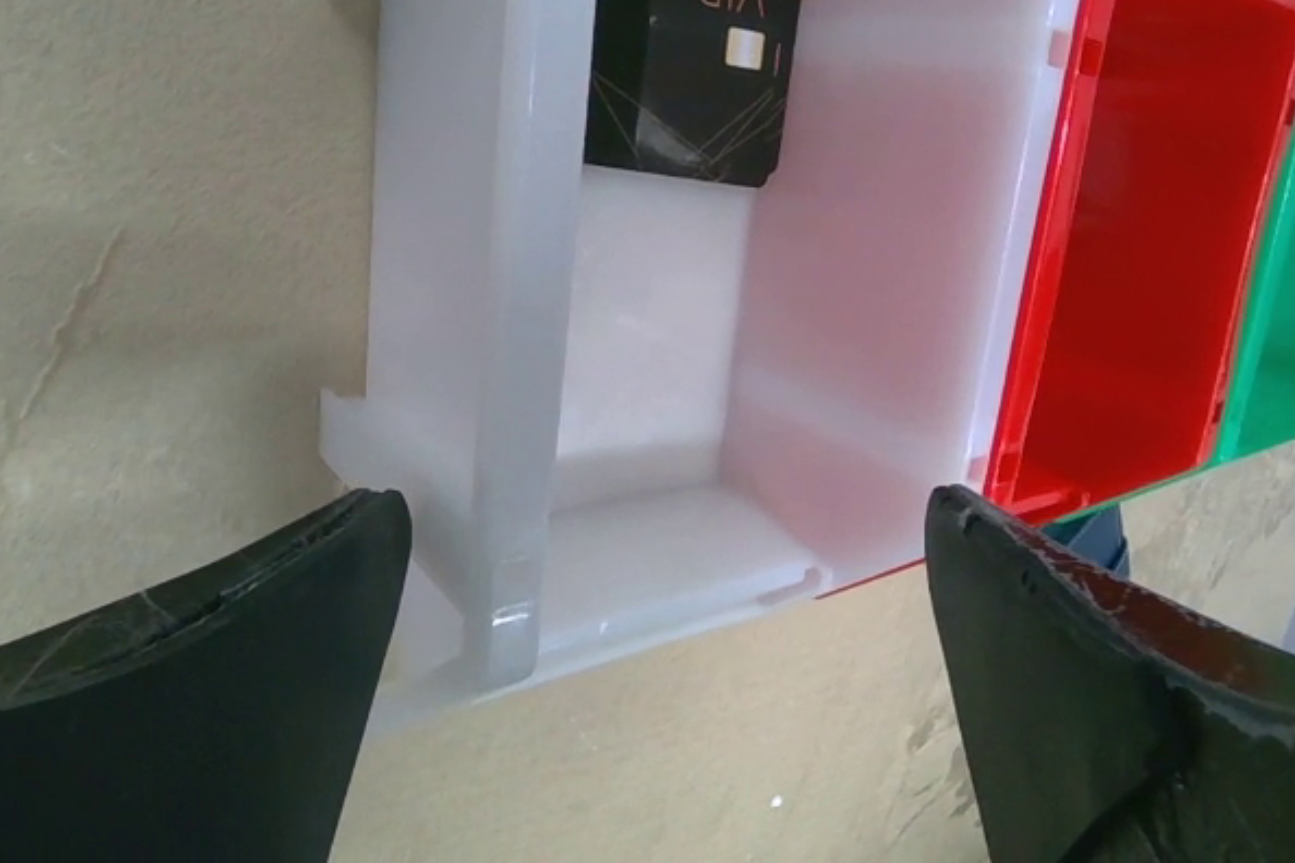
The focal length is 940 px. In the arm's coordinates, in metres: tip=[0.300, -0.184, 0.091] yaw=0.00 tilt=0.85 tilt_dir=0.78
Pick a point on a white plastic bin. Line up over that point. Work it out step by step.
White plastic bin: at (668, 415)
Where the gripper would land: (449, 385)
Gap right in the picture ≈ 0.055 m
Gap up in the picture ≈ -0.017 m
Picture right, in the arm's axes = (cos(yaw), sin(yaw)) = (cos(0.00), sin(0.00)) = (1.000, 0.000)
Picture up, in the arm's axes = (-sin(yaw), cos(yaw)) = (0.000, 1.000)
Move = gap right * picture right + gap up * picture up = 0.055 * (1.000, 0.000) + (-0.017) * (0.000, 1.000) = (0.055, -0.017) m
Target = tip + move = (0.300, -0.184) + (0.055, -0.017) = (0.355, -0.201) m
Length of the move = sqrt(0.055^2 + (-0.017)^2) = 0.058 m
Lined up to begin with (within 0.02 m)? 0.058 >= 0.02, so no
